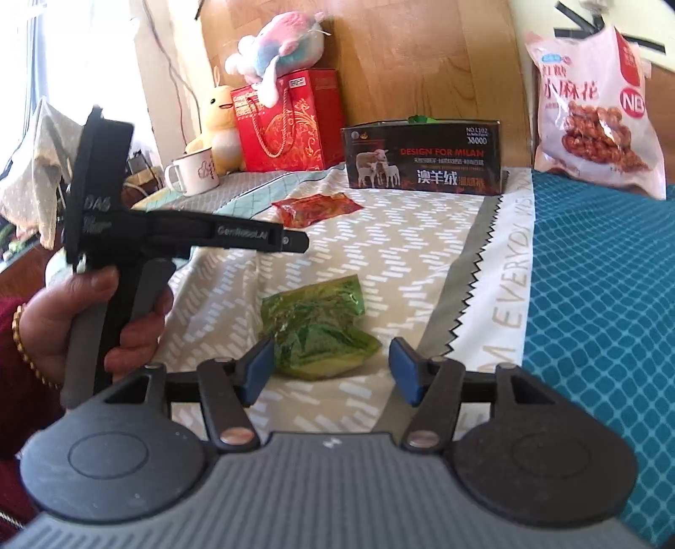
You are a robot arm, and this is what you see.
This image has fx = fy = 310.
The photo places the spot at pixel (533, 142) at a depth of 16.7 in.
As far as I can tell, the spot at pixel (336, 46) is 20.2 in from the camera.
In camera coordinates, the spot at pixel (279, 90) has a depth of 20.5 in.
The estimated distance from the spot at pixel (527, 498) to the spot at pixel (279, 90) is 24.9 in.
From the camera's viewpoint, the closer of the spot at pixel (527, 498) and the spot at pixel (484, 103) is the spot at pixel (527, 498).
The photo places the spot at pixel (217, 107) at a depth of 23.3 in.
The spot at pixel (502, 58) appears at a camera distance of 14.4 in.
